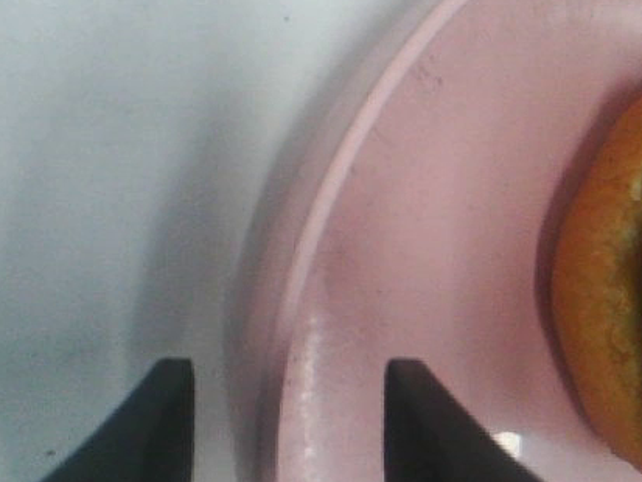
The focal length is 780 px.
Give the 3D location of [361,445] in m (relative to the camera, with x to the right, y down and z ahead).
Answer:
(0.008, 0.041, 0.160)

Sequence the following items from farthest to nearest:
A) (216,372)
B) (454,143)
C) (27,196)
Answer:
(454,143), (216,372), (27,196)

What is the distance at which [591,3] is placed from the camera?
0.18 meters

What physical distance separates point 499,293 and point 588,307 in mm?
19

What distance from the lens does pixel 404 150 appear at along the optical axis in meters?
0.16

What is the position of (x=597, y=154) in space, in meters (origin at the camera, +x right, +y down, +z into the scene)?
(0.066, -0.021, 0.188)

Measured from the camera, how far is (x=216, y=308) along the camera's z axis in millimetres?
146

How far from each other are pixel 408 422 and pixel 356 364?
0.05 metres

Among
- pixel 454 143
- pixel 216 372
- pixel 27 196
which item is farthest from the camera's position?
pixel 454 143

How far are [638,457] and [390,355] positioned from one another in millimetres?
60

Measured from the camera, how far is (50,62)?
0.410 ft

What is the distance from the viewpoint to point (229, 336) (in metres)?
0.15

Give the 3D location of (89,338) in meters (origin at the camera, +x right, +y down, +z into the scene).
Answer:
(-0.040, 0.017, 0.133)

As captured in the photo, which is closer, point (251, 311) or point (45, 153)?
point (45, 153)

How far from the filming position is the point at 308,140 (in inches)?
6.06

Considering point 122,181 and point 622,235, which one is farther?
point 622,235

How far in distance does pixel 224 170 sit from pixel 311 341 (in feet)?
0.12

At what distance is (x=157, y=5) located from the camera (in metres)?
0.13

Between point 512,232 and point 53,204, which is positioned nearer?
point 53,204

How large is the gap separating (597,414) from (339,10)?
0.11 meters

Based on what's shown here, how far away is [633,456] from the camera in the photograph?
176 mm

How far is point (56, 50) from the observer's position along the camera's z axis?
0.411 feet
